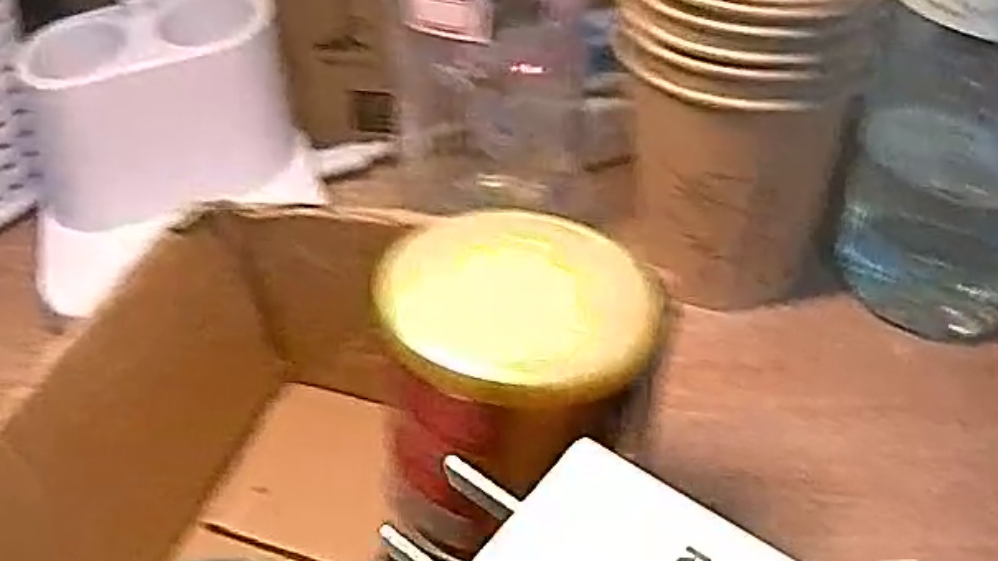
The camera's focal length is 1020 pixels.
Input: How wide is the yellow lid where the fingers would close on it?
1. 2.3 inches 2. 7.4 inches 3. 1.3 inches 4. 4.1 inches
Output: 1
